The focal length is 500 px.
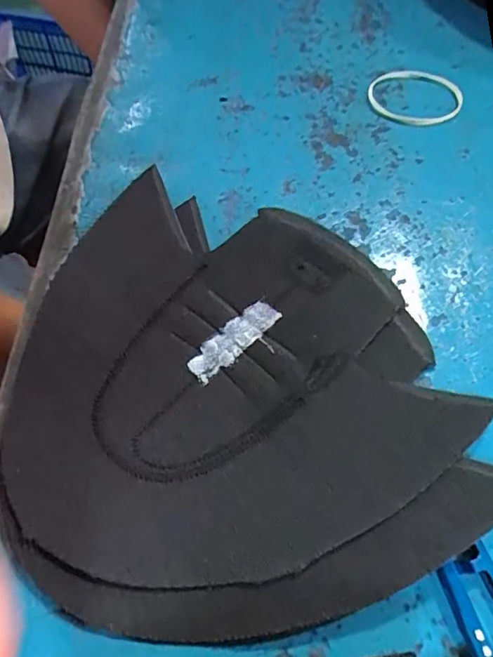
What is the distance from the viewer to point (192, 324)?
9.32 inches

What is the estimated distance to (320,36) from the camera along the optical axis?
1.242 ft

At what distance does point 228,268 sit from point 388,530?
0.455ft

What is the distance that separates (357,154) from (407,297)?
0.350 feet

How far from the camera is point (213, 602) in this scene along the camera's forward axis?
18.2 cm

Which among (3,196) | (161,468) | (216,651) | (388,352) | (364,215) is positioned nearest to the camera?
(216,651)

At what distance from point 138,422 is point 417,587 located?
126 millimetres

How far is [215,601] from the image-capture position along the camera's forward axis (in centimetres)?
18.2

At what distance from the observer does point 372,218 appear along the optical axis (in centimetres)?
28.1

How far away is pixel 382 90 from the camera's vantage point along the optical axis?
341 millimetres

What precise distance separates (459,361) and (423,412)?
4.0 centimetres

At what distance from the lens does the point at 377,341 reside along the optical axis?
0.771 ft

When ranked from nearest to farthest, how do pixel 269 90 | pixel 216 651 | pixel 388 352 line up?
pixel 216 651, pixel 388 352, pixel 269 90

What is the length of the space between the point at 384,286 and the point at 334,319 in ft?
0.117

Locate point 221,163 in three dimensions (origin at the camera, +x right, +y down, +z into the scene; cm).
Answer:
(-1.5, -9.8, 29.7)

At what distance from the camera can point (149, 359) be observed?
22.6cm

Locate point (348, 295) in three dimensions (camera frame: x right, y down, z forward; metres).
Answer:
(0.050, -0.016, 0.247)

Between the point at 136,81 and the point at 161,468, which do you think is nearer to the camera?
the point at 161,468

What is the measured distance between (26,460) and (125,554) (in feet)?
0.187

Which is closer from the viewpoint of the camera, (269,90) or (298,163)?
(298,163)

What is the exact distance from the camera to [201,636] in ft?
0.584

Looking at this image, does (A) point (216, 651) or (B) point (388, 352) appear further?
(B) point (388, 352)

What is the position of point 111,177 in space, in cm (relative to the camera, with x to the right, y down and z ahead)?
(-7.9, -8.8, 29.3)
